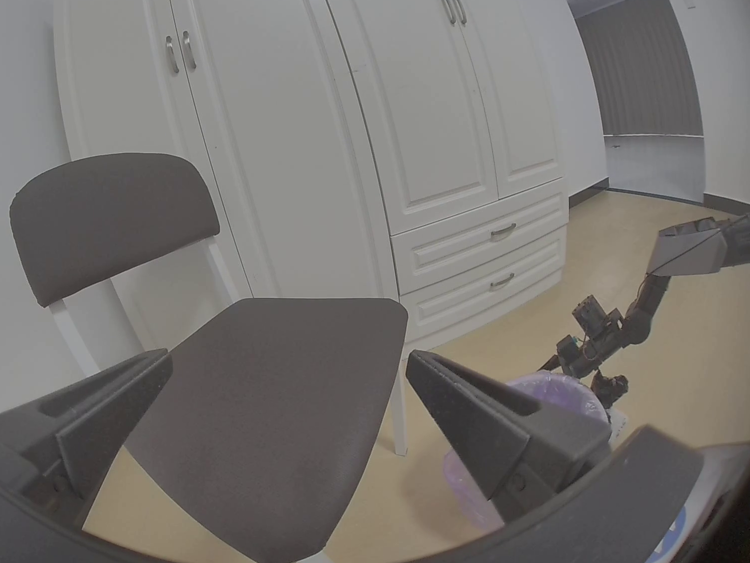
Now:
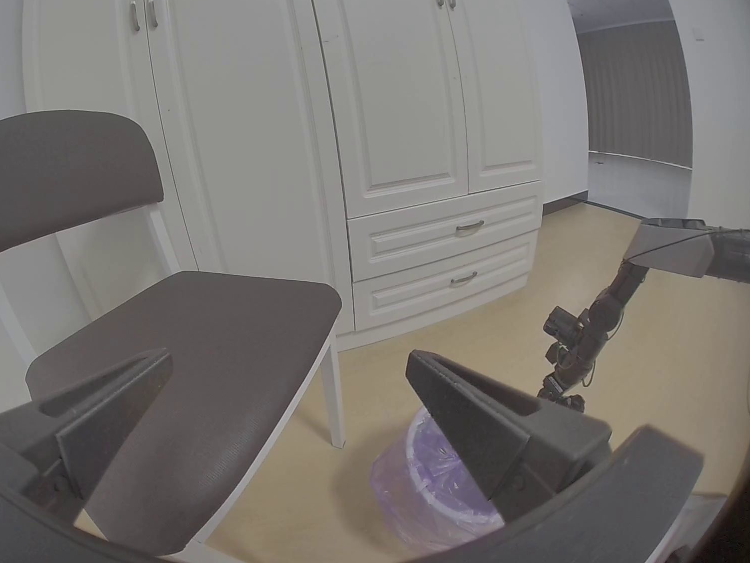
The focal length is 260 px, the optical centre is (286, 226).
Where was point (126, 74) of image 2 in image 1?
[170, 115]
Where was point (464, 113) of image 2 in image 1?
[486, 123]
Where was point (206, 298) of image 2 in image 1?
[279, 322]
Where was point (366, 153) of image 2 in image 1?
[403, 172]
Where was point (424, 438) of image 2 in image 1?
hidden
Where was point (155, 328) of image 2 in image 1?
[238, 355]
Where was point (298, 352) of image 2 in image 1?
[385, 361]
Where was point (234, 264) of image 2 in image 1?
[287, 289]
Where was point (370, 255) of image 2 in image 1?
[414, 268]
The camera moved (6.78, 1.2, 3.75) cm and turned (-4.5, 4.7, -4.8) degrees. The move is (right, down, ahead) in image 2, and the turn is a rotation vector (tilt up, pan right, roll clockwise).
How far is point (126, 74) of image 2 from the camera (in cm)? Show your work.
Same point in image 1: (170, 115)
Lens distortion: too large to triangulate
Depth ≈ 50.3 cm
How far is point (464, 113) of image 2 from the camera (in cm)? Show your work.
Same point in image 1: (486, 123)
Lens distortion: too large to triangulate
Depth ≈ 61.0 cm
